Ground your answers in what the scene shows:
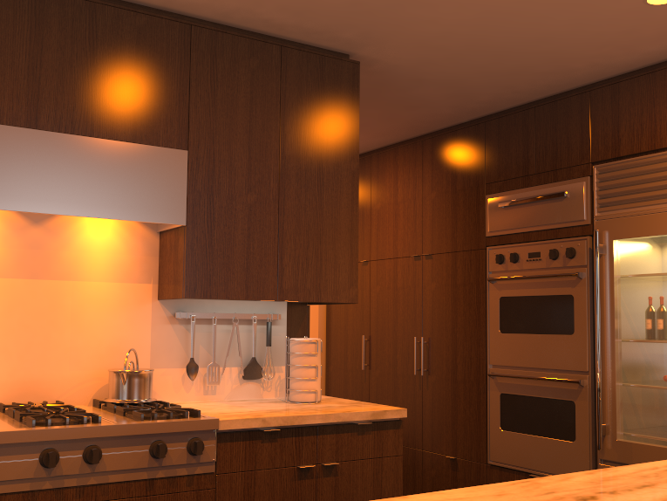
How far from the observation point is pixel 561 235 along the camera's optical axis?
4.30 meters

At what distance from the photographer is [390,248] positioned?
5.57m

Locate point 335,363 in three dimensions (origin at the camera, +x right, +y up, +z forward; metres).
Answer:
(0.01, -0.89, 6.06)

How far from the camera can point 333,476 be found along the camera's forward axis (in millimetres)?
3133

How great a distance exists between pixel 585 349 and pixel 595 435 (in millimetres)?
451

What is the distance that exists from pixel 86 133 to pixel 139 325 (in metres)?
0.88

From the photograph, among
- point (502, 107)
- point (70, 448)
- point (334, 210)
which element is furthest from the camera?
point (502, 107)

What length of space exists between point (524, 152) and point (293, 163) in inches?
65.6

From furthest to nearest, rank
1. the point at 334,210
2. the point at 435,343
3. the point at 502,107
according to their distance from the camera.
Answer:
the point at 435,343 > the point at 502,107 > the point at 334,210

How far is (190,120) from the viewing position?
3.27 metres

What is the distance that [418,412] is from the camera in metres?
5.20

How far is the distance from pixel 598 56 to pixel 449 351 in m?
2.05

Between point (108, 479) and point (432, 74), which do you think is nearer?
point (108, 479)

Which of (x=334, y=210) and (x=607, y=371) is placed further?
(x=607, y=371)

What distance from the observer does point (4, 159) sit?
9.31ft

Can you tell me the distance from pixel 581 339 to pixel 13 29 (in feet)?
10.1

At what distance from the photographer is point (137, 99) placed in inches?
124

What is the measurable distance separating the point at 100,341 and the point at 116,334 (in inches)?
2.9

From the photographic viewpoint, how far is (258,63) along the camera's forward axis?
3477 mm

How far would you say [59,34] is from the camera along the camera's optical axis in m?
2.99

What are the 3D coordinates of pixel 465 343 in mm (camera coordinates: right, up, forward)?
(827, -584, 4873)

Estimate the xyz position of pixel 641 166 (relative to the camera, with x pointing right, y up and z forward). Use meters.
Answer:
(1.54, 0.42, 3.93)
